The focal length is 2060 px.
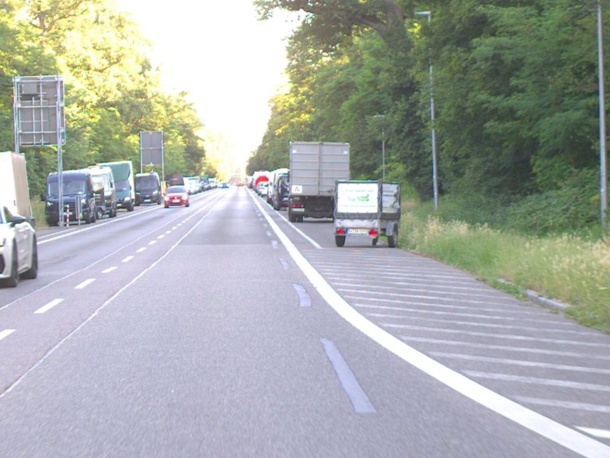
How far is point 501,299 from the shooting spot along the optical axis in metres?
27.9

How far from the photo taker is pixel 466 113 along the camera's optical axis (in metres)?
77.1

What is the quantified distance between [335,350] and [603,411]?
5.08m

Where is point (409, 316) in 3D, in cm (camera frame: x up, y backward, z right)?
(-101, -2401, 121)

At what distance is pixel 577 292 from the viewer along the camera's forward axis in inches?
1062

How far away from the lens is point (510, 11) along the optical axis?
58731 millimetres

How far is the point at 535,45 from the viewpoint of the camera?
59.0 m

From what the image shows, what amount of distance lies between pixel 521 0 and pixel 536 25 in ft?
18.9

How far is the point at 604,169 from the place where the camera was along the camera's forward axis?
55.5 metres

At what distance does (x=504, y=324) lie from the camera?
2272 centimetres

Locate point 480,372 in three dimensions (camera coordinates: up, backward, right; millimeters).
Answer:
(-1161, -16859, 1430)

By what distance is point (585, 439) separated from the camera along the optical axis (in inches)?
492

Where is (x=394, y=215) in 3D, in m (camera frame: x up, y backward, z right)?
(0.32, -50.01, 2.16)

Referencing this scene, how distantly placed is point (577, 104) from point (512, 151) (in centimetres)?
1472

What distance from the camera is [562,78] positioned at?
192 feet

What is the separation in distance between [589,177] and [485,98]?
11.3 m
